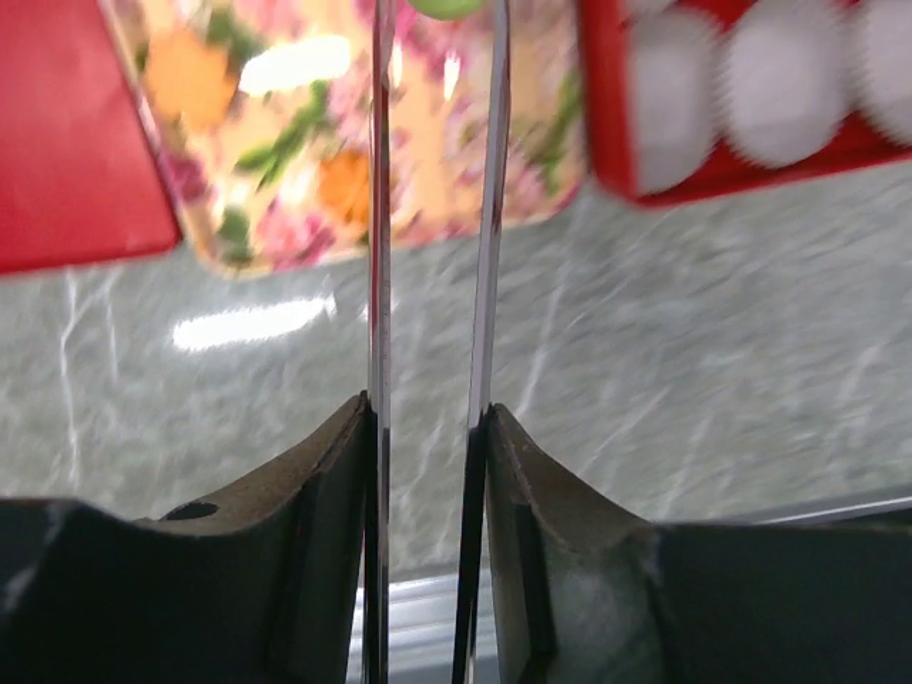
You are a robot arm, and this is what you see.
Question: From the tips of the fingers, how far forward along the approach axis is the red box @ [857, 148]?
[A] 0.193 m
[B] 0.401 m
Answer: A

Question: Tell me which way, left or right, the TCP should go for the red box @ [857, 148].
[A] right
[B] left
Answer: A

